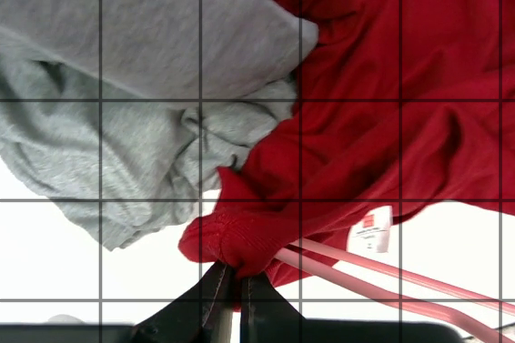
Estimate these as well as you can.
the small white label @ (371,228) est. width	2 centimeters
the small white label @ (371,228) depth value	18 centimeters
